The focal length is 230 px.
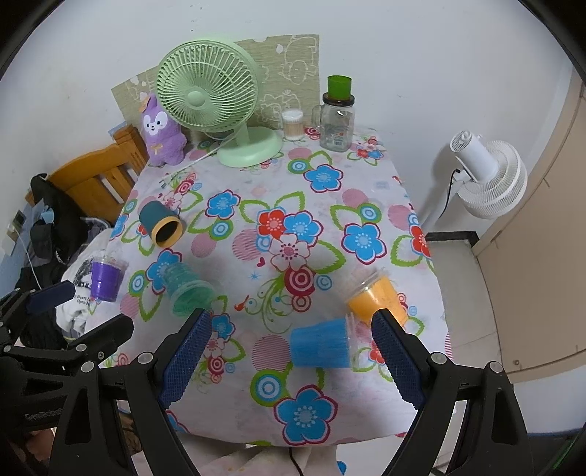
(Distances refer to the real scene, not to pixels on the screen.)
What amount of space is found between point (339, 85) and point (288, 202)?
0.923 feet

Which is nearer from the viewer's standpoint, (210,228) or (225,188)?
(210,228)

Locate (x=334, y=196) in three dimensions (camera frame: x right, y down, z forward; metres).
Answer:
(0.086, -0.109, 0.439)

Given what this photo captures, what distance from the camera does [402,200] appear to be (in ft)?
1.40

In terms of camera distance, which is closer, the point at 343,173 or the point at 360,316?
the point at 360,316

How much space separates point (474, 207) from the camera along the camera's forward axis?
20.22 inches

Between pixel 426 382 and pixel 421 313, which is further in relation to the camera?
pixel 421 313

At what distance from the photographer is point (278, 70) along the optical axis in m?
0.44

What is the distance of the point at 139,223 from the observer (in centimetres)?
45.4

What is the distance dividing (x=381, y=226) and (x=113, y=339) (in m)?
0.42

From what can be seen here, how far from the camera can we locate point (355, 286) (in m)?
0.34

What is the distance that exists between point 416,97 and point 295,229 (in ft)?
1.82

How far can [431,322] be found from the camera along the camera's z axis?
11.74 inches

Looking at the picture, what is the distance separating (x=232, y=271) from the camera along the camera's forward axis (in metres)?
0.37

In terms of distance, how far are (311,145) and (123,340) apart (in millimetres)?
564

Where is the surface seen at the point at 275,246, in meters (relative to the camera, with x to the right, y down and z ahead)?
(-0.027, -0.008, 0.389)

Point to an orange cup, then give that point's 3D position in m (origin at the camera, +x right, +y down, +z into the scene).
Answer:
(377, 298), at (0.110, 0.061, 0.267)

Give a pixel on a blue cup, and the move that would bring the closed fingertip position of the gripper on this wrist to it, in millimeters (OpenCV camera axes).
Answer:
(319, 346), offset (32, 76, 117)

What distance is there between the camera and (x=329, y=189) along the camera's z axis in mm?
449
